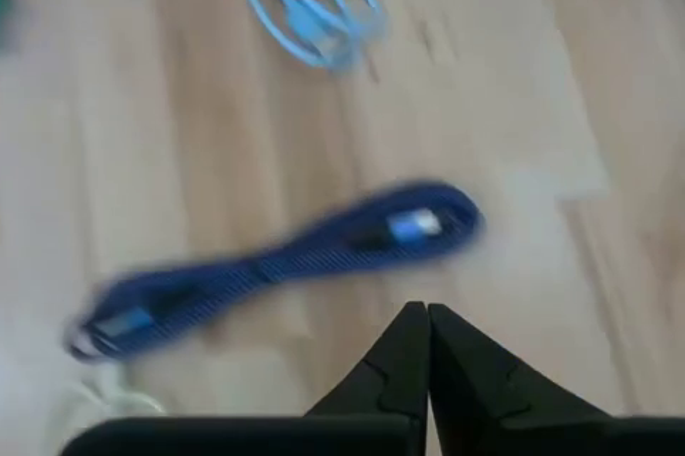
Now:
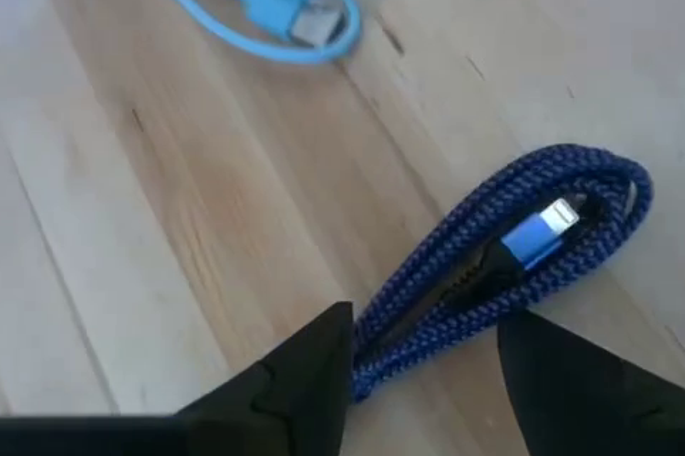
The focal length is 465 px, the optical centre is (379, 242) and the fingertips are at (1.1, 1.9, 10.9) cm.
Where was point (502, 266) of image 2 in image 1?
[384, 236]
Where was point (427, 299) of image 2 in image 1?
[334, 238]
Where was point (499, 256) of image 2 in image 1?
[385, 231]
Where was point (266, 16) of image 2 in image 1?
[298, 25]
